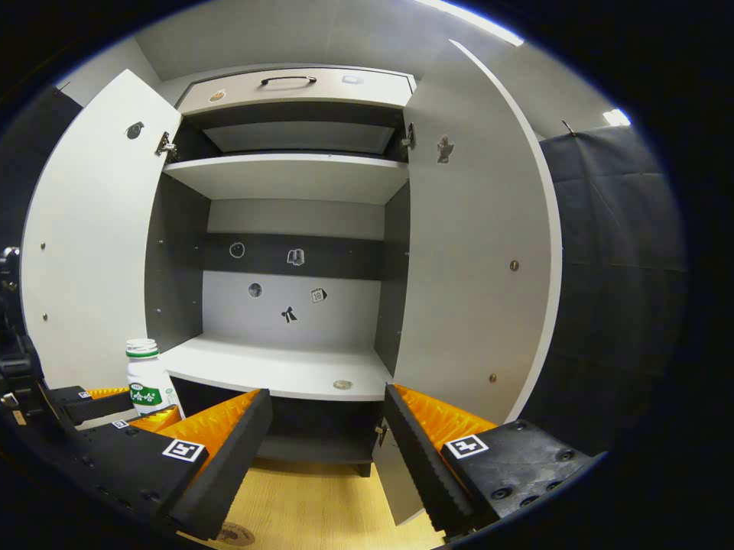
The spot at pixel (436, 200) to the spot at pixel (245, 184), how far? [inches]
16 inches

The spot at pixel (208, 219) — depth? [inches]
22 inches

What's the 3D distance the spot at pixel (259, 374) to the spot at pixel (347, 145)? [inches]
26 inches

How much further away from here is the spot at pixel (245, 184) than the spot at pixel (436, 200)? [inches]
7 inches

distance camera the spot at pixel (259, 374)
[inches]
15 inches

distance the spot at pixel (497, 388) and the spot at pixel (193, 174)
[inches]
24 inches

